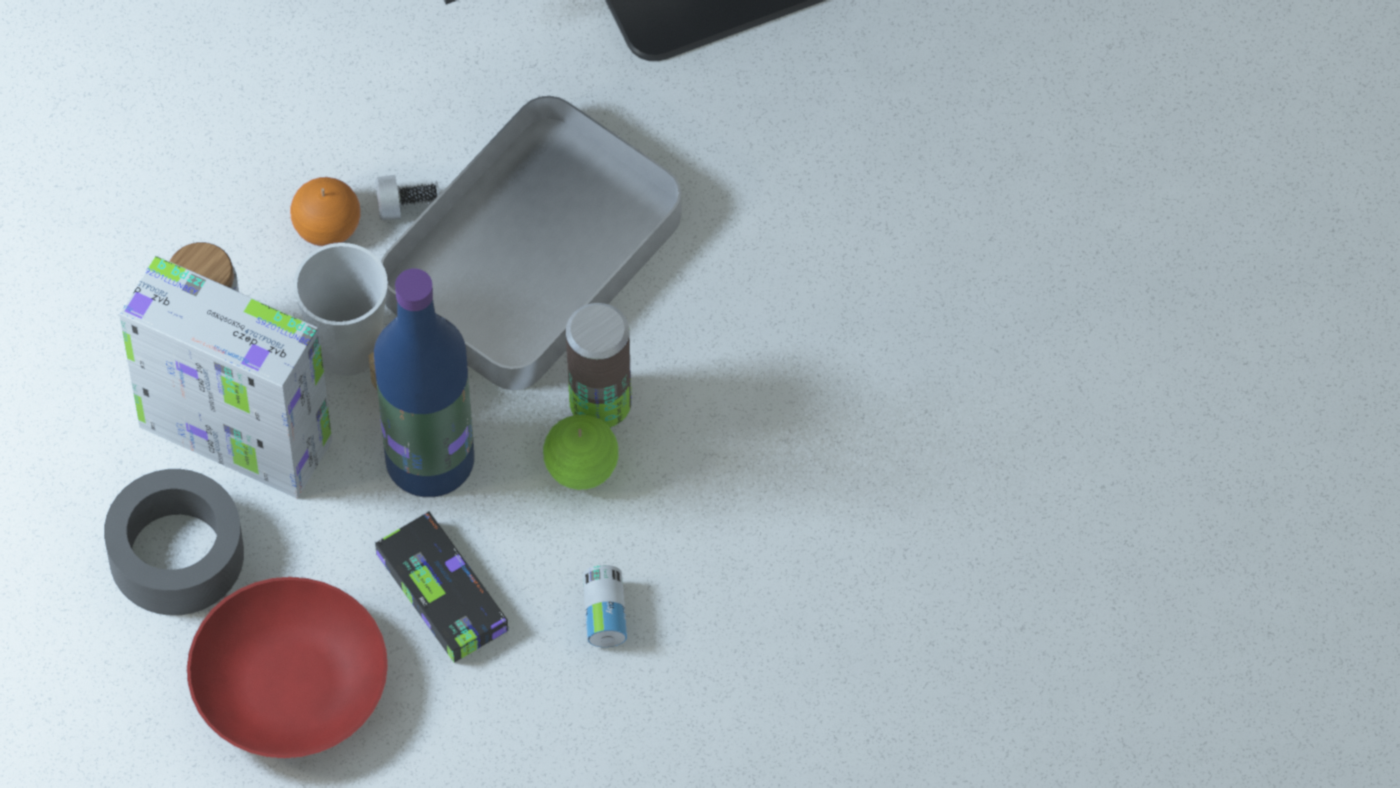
will need to grip the roll of tape, how wide is it
No need to be exact. Reply in plain English.
Somewhere near 0.1 m.
What distance is the bowl from the camera at? No need to be exact. Reply in plain English.
Looks like 5.2 m.
Can the hand, opened 0.4 m, get around the bowl? (yes/no)
yes
